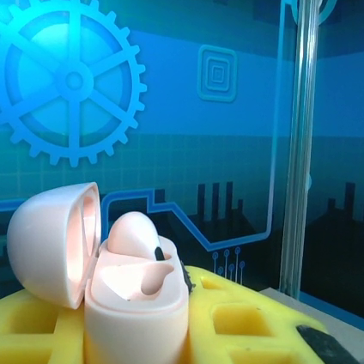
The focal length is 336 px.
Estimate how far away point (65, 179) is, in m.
0.574
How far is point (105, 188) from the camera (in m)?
0.614
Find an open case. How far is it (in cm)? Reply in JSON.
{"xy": [134, 316], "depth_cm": 5.5}
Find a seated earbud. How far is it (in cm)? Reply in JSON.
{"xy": [130, 236], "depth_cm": 8.1}
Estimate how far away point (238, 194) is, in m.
0.794
